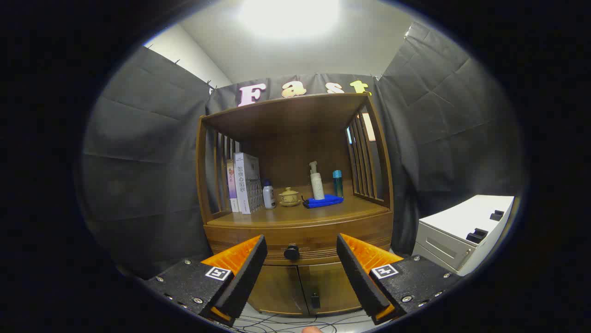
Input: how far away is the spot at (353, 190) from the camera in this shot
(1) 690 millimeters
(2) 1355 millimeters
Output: 1
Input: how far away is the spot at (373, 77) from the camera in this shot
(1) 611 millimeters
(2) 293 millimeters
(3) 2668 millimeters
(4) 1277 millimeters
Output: 4
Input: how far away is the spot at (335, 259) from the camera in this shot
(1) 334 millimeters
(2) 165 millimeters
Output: 1
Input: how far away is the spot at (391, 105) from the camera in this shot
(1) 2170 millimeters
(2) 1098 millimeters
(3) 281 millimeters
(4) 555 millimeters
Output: 2
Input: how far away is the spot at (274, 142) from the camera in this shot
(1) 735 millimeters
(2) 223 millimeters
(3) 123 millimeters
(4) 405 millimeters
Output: 1
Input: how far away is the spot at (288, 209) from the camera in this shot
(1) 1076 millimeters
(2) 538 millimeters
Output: 2
